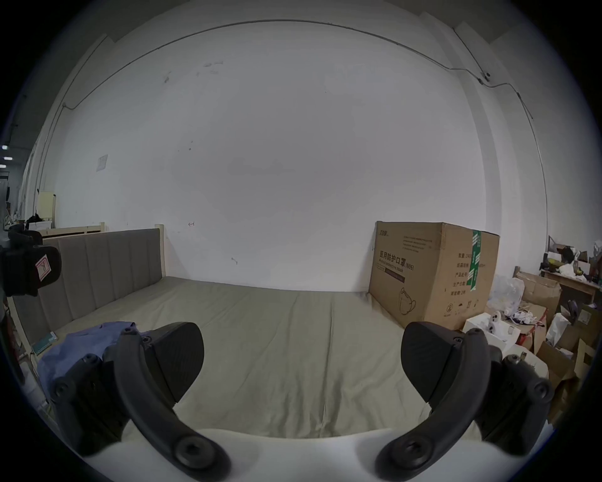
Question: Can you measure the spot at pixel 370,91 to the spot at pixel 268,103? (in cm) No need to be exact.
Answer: About 80 cm.

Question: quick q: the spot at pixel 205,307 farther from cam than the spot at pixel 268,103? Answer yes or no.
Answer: No.

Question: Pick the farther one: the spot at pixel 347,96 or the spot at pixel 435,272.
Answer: The spot at pixel 347,96.

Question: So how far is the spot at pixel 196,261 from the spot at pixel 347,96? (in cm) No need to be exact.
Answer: About 162 cm.

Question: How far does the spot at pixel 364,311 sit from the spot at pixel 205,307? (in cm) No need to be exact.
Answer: About 81 cm.

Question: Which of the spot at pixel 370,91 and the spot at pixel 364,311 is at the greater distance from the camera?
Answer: The spot at pixel 370,91.

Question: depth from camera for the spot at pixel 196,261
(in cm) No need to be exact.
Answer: About 109 cm.

